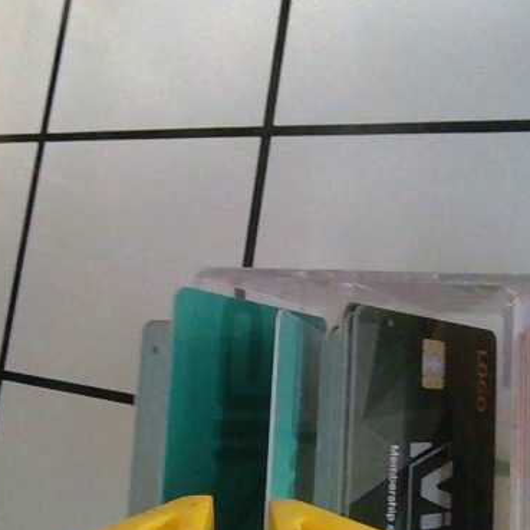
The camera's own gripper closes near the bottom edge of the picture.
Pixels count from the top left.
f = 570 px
Is the black card near <421, 405> positioned to the left or right of the gripper in this frame? Return JSON.
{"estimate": "right"}
Is the black card near <421, 405> higher or lower than the gripper's aim point in the wrist camera, and by what distance, in cm? Return JSON. Positive means up.
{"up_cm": 0.5}
What depth does the camera see the black card near <421, 405> at, in cm? Return JSON.
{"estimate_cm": 11.6}
